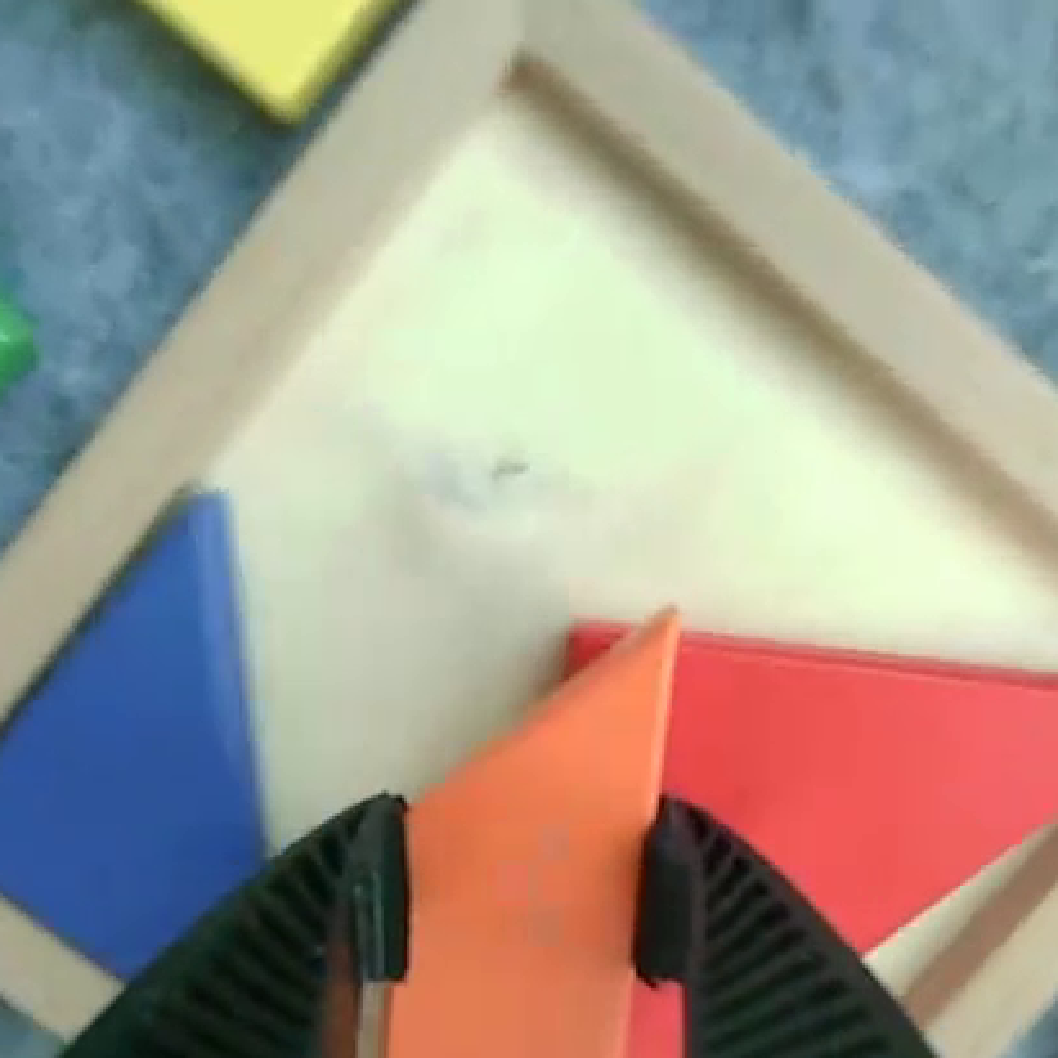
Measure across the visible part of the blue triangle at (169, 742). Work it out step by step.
True size ~ 2.6 cm
Edges: (58, 656), (259, 812)
Apparent size = sqrt((259 - 58)**2 + (812 - 656)**2) = 254 px
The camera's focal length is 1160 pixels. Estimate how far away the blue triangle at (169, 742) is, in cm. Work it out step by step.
Distance = focal length * true size / apparent size = 1160 * 2.6 / 254 = 11.9 cm
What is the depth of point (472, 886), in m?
0.114
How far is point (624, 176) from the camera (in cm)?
11.7
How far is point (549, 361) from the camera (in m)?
0.121
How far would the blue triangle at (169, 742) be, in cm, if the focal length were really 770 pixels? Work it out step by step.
Distance = focal length * true size / apparent size = 770 * 2.6 / 254 = 7.9 cm
